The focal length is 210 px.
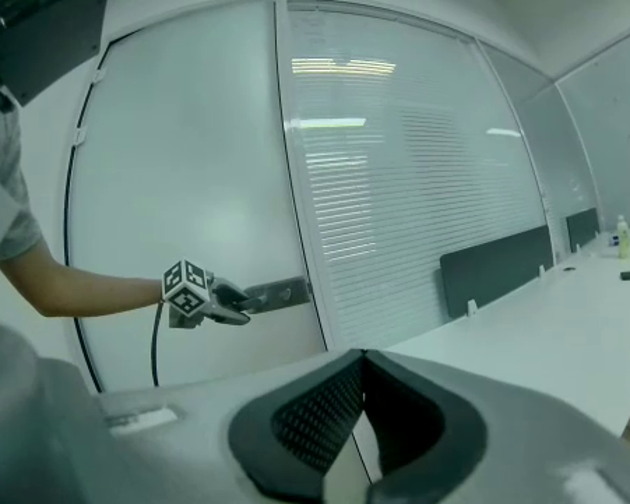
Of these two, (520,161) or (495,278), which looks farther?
(520,161)

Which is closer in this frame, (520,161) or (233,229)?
(233,229)

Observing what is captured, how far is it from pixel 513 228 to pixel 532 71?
157.9cm

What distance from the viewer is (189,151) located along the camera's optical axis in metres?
0.602

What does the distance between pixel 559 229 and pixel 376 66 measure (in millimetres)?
1320

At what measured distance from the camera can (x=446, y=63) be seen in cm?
68.5

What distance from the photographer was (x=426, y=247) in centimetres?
64.6

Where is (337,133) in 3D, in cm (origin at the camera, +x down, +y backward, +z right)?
(-39.3, -63.6, 6.0)

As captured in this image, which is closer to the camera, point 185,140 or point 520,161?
point 185,140

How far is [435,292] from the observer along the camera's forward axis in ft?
2.108

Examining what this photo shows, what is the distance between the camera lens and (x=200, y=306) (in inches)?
14.95

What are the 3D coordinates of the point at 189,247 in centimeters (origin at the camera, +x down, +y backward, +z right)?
(-0.9, -59.5, -36.5)

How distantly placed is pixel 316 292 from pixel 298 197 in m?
0.278

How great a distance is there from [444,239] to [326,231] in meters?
0.428

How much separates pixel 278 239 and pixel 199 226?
0.236m

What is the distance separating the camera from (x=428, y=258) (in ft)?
2.114

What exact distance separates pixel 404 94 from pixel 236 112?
2.089ft

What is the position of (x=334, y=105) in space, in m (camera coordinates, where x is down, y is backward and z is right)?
(-0.510, -0.639, 0.046)

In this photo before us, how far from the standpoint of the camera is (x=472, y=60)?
70.1 cm

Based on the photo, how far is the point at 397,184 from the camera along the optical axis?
2.117ft

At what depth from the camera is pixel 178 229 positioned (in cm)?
59.4
